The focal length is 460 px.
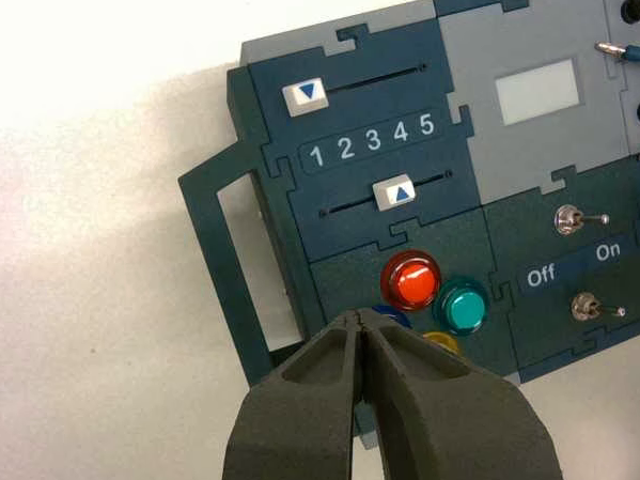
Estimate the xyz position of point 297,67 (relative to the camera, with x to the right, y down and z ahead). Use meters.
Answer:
(-0.010, -0.081, 0.221)

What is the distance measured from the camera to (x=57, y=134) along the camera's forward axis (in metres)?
0.280

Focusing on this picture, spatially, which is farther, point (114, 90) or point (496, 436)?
point (114, 90)

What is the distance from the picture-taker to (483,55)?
240 millimetres

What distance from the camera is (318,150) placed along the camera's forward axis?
22.7 centimetres

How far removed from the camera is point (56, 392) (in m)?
0.294

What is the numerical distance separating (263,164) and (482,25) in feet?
0.441

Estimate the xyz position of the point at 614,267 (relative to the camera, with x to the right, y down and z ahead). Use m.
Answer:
(0.175, 0.017, 0.269)

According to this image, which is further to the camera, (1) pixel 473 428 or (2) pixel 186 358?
(2) pixel 186 358

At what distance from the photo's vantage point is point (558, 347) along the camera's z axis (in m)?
0.267

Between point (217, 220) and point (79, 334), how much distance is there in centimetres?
14.4

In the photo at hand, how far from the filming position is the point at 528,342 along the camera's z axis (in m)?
0.262

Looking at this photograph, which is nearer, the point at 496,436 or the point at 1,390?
the point at 496,436

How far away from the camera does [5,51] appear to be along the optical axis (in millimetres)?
269

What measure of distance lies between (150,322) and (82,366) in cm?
5.0

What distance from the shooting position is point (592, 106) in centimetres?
25.6

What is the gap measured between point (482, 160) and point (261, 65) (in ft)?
0.405

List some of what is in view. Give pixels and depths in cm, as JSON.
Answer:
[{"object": "small round teal-green button", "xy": [463, 306], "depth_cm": 24.1}, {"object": "red button", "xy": [411, 281], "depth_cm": 23.4}]
